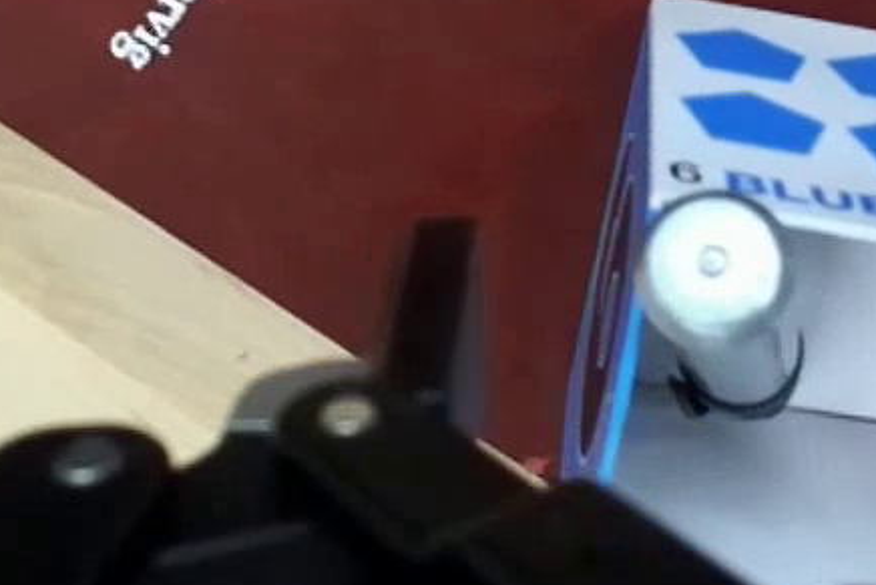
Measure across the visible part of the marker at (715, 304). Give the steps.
Real size ≈ 1.8 cm
Edge pixels: (646, 313), (790, 296)
Apparent size = sqrt((790 - 646)^2 + (313 - 296)^2) = 145 px
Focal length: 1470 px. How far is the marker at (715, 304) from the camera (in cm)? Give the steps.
Depth = focal length * real size / apparent size = 1470 * 1.8 / 145 = 18.2 cm
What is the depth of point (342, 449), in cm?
11.0
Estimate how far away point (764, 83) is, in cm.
25.4
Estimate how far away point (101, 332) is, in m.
0.364
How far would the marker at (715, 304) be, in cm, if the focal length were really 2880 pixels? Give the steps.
Depth = focal length * real size / apparent size = 2880 * 1.8 / 145 = 35.8 cm
